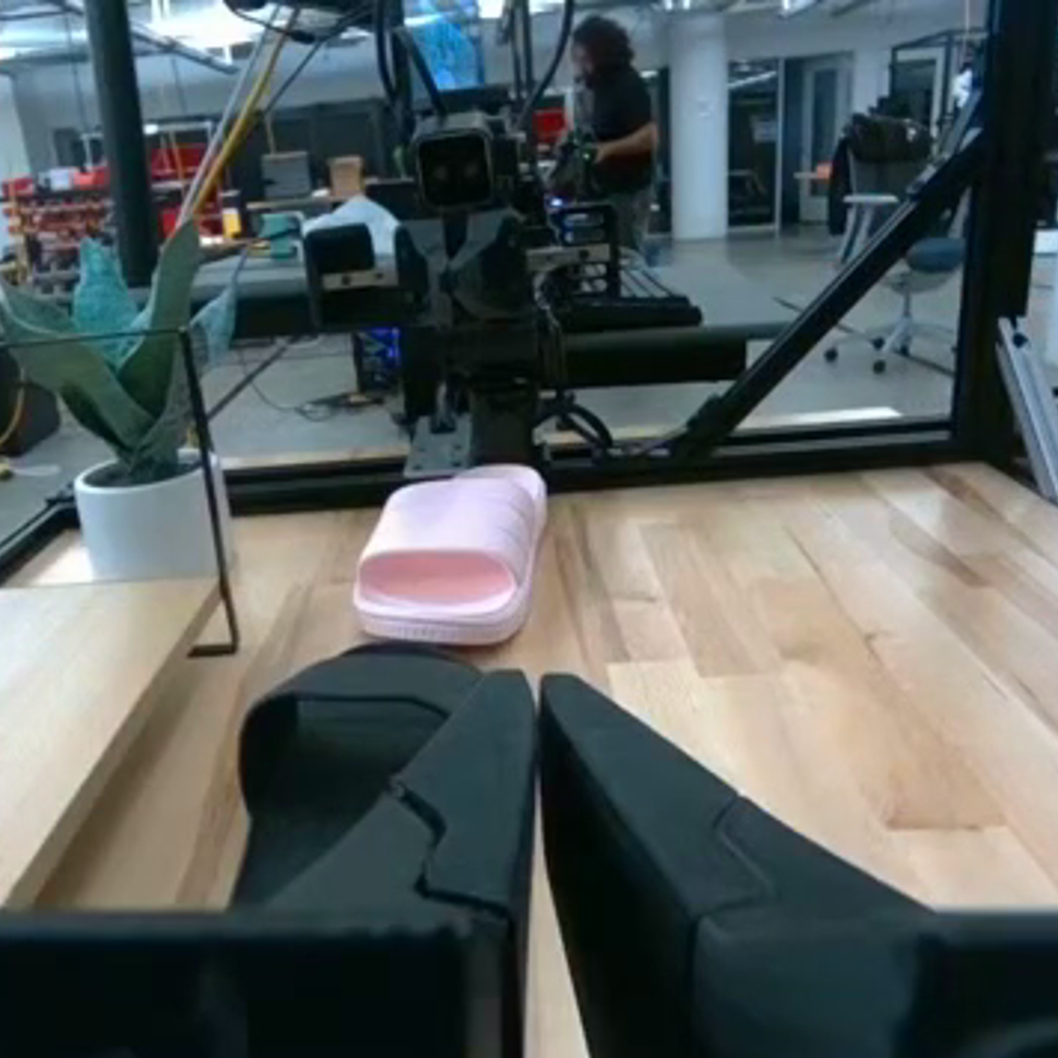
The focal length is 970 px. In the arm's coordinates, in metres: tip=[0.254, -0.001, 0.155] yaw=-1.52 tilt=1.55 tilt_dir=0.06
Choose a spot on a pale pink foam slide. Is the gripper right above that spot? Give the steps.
Pale pink foam slide: at (447, 566)
Going straight down, the gripper lands: below the image
Error right in the image ≈ -0.026 m
Error up in the image ≈ 0.410 m
Image right, in the arm's axes = (cos(yaw), sin(yaw)) = (cos(-1.52), sin(-1.52)) = (0.051, -0.999)
Image up, in the arm's axes = (-sin(yaw), cos(yaw)) = (0.999, 0.051)
Move = error right × image right + error up × image up = -0.026 × (0.051, -0.999) + 0.410 × (0.999, 0.051) = (0.408, 0.047) m
Target = tip + move = (0.254, -0.001) + (0.408, 0.047) = (0.662, 0.046) m
Distance to move = √(0.408² + 0.047²) = 0.411 m
Lined up (within 0.02 m)? 0.411 ≥ 0.02, so no
